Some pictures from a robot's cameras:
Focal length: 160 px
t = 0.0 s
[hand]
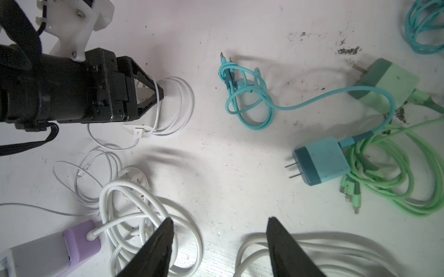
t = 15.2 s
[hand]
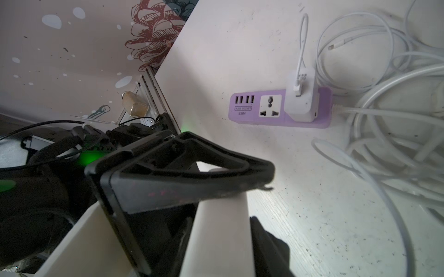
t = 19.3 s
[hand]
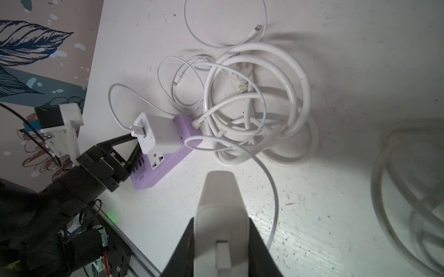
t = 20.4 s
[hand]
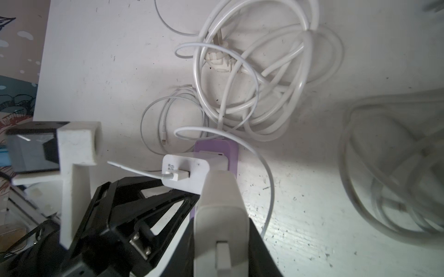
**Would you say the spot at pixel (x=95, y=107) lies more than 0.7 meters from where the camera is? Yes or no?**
no

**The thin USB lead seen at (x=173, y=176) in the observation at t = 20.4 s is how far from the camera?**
It's roughly 0.137 meters from the lens.

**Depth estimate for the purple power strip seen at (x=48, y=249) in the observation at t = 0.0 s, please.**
The purple power strip seen at (x=48, y=249) in the observation at t = 0.0 s sits about 0.203 meters away.

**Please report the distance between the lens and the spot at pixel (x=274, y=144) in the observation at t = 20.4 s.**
It's 0.189 meters away.

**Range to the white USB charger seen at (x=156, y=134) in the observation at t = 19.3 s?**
0.204 meters from the camera.

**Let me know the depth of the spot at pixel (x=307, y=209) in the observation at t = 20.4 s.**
The camera is 0.174 meters from the spot at pixel (x=307, y=209) in the observation at t = 20.4 s.

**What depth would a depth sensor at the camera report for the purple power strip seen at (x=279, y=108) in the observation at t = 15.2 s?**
It's roughly 0.239 meters from the lens.

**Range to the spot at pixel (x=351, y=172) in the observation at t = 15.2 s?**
Roughly 0.206 meters.

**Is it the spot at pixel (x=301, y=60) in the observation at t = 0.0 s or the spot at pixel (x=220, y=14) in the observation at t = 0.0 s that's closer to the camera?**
The spot at pixel (x=301, y=60) in the observation at t = 0.0 s is closer.

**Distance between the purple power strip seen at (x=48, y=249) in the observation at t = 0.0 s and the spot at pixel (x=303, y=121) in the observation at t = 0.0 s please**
Approximately 0.371 meters.

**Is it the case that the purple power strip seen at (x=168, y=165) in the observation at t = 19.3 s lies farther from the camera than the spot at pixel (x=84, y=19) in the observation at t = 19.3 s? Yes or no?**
no

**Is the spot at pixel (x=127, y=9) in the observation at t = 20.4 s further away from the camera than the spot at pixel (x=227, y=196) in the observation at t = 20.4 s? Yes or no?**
yes

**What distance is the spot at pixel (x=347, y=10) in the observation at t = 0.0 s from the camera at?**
Somewhere near 0.217 meters.

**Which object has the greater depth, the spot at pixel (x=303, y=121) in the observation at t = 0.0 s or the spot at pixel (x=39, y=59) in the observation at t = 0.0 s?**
The spot at pixel (x=303, y=121) in the observation at t = 0.0 s sits farther back.

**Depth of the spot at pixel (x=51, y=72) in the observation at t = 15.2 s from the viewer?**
0.432 meters.

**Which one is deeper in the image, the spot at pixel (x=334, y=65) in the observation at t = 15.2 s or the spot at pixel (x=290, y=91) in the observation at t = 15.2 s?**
My answer is the spot at pixel (x=334, y=65) in the observation at t = 15.2 s.

